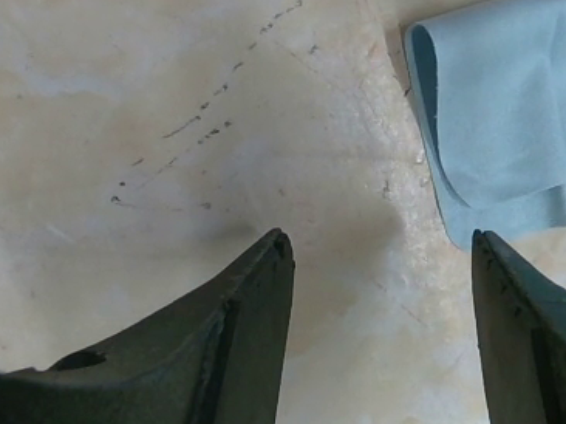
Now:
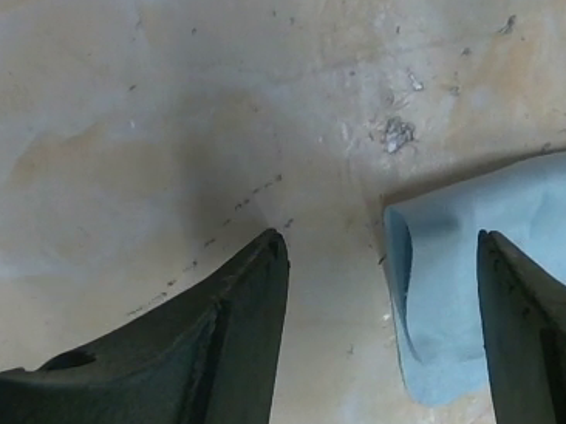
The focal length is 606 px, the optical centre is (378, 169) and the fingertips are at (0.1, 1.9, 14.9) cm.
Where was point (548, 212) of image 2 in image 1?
[565, 39]
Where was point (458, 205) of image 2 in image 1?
[477, 32]
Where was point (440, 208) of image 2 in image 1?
[459, 35]
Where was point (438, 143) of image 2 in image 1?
out of view
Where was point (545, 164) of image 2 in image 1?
out of view
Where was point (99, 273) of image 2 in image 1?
[135, 91]
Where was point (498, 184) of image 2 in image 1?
[514, 11]
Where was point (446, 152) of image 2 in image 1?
out of view
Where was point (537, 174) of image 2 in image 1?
[549, 0]
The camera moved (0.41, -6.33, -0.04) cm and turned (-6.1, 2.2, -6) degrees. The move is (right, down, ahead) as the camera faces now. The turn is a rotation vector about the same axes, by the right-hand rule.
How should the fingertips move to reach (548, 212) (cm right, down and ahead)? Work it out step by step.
Match in image 1: (565, 39)
Lens distortion: small
Corrected for the turn = (565, 39) rotated by (6.1, -2.2, 6) degrees = (561, -9)
Shift in y = -9 − 212 = -221 px
Pixels from centre = -9 − 169 = -178 px
Depth = (focal length × move down − pixels from centre × move ahead) ÷ shift = (606 × (-6.33) − (-178) × (-0.04)) ÷ (-221) = (-3835.98 − 7.12) ÷ (-221) = -3843.1 ÷ (-221) = 17.4 cm
Right of the camera = (x − centre x) × depth ÷ focal length = (548 − 378) × 17.4 ÷ 606 = 4.9 cm
Down from the camera = (y − centre y) × depth ÷ focal length = (212 − 169) × 17.4 ÷ 606 = 1.2 cm
From the fingertips = (right, down, depth) − fingertips = (4.9, 1.2, 17.4) − (0.1, 1.9, 14.9) = (4.8, -0.7, 2.5) cm
Would the fingertips close on that exact spot? no
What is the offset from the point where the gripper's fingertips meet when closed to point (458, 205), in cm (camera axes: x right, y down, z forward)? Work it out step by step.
Match in image 1: (477, 32)
Lens distortion: small
Corrected for the turn = (477, 32) rotated by (6.1, -2.2, 6) degrees = (473, -26)
Shift in y = -26 − 205 = -231 px
Pixels from centre = -26 − 169 = -195 px
Depth = (focal length × move down − pixels from centre × move ahead) ÷ shift = (606 × (-6.33) − (-195) × (-0.04)) ÷ (-231) = (-3835.98 − 7.8) ÷ (-231) = -3843.78 ÷ (-231) = 16.6 cm
Right of the camera = (x − centre x) × depth ÷ focal length = (458 − 378) × 16.6 ÷ 606 = 2.2 cm
Down from the camera = (y − centre y) × depth ÷ focal length = (205 − 169) × 16.6 ÷ 606 = 1.0 cm
From the fingertips = (right, down, depth) − fingertips = (2.2, 1.0, 16.6) − (0.1, 1.9, 14.9) = (2.1, -0.9, 1.7) cm
Would the fingertips close on that exact spot? no
